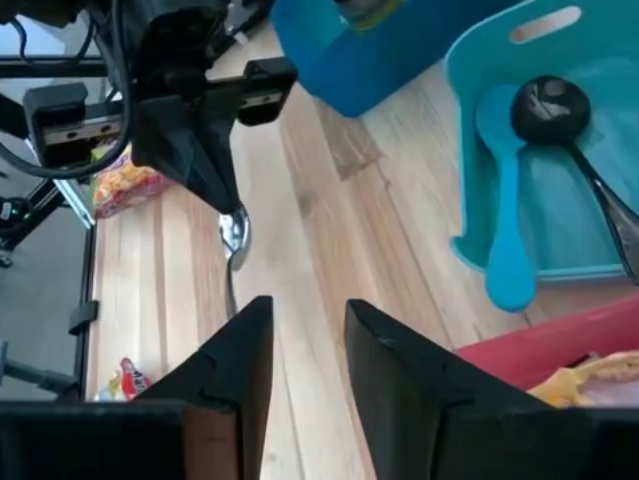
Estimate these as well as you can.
1. If the camera pans steadily, which direction, left or right, makes the dark spoon @ [553, 111] drop out of view soonest? Return JSON.
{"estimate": "left"}
2. Of two statements, 'the teal bin @ [623, 52] is left of the centre' and 'the teal bin @ [623, 52] is right of the centre', which is true, the first or the second? Return JSON.
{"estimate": "the second"}
3. With y pointing up, when moving the mouse from the blue spoon @ [511, 278] to the dark spoon @ [553, 111], is the vertical offset positive or negative? Return JSON.
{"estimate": "positive"}
4. If air were blown at the dark spoon @ [553, 111] from the outside inward toward the photo's middle, which way would the dark spoon @ [553, 111] be pushed, right or left? Return JSON.
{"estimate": "left"}
5. If the teal bin @ [623, 52] were knocked straight sideways toward the farther of the photo's left and right edges, which edge would it head for, right or left? Return JSON.
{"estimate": "left"}
